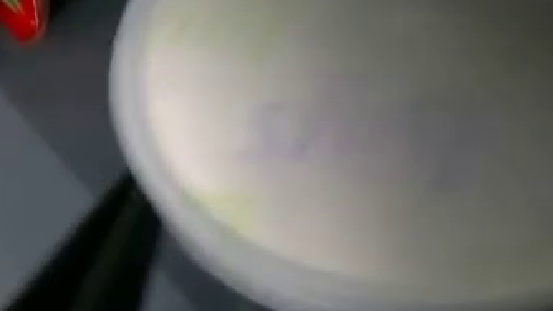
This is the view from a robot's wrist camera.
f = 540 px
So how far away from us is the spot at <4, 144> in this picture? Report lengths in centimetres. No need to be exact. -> The range from the camera to the spot at <4, 144> is 33 cm.
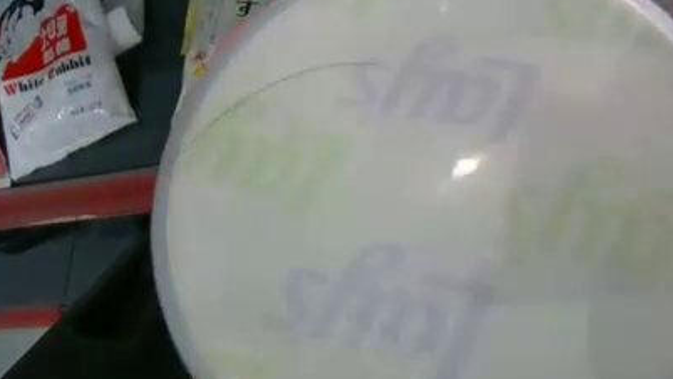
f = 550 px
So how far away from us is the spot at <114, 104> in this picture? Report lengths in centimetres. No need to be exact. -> The range from the camera to the spot at <114, 104> is 51 cm.
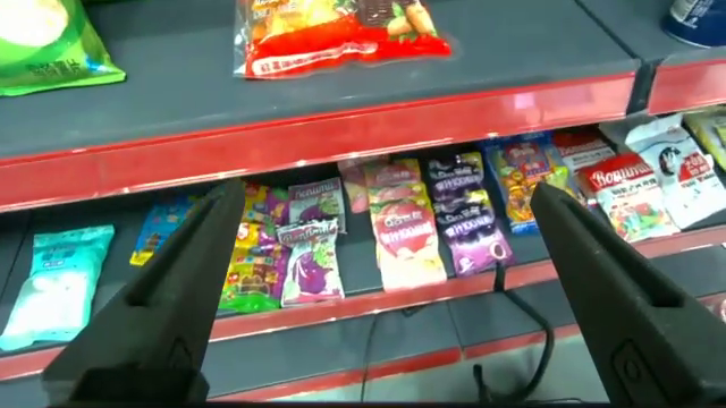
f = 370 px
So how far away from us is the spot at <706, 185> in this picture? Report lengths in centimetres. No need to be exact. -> The range from the camera to the spot at <706, 185> is 74 cm.
